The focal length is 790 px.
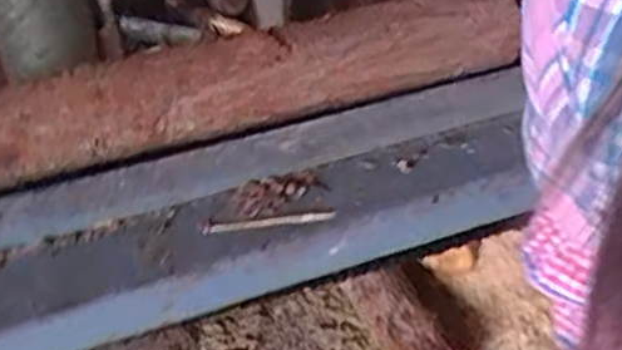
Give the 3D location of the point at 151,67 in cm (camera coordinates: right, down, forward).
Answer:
(-13.1, -8.8, 64.0)

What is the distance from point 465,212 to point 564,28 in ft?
1.27

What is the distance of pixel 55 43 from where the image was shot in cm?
130.3

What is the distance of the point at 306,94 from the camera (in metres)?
0.68

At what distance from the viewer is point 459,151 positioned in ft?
2.20

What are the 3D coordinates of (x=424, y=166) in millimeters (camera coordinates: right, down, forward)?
(94, -7, 659)

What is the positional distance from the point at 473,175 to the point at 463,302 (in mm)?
1158

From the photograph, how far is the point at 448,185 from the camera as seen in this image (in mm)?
630

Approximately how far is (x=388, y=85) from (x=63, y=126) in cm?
28.2

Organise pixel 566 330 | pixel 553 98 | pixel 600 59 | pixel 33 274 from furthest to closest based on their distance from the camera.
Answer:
pixel 33 274
pixel 566 330
pixel 553 98
pixel 600 59

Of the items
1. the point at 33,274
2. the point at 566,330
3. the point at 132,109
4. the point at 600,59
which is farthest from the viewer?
the point at 132,109

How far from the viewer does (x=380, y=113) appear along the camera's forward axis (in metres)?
0.69

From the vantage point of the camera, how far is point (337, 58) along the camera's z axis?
68.2cm

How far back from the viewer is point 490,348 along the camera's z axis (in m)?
1.68

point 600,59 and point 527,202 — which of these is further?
point 527,202

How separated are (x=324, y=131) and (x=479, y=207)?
0.475 feet

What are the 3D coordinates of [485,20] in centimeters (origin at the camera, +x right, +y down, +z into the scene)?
(16.0, -14.1, 73.2)

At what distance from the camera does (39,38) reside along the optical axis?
1.27 m

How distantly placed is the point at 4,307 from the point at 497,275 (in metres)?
1.41

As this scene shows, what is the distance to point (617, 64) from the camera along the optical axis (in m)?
0.24

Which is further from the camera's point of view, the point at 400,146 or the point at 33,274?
the point at 400,146

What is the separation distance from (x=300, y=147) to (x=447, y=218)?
0.13 meters

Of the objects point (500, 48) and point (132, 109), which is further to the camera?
point (500, 48)
